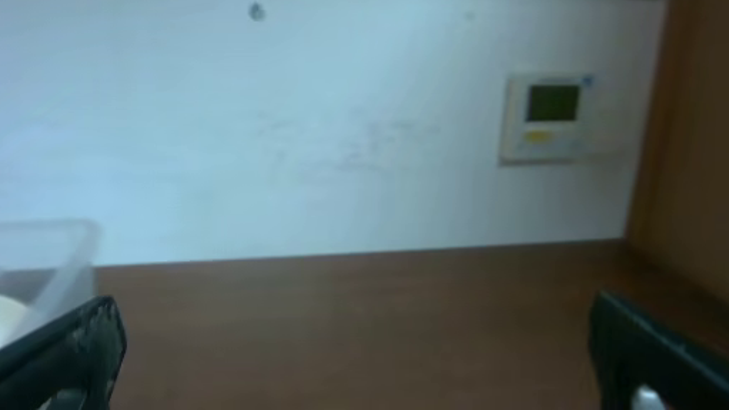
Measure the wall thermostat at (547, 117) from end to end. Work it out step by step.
True size ≈ 12.7 cm
Endpoints: (547, 75), (547, 160)
Size in pixels = 160 − 75 = 85 px
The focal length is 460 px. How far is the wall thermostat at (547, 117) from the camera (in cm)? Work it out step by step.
Distance from the camera = focal length × true size / size in pixels = 460 × 12.7 / 85 = 68.7 cm
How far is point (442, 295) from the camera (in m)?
0.58
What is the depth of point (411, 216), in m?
0.68
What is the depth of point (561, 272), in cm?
63.7
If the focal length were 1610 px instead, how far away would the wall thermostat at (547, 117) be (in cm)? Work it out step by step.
Distance from the camera = focal length × true size / size in pixels = 1610 × 12.7 / 85 = 240.6 cm
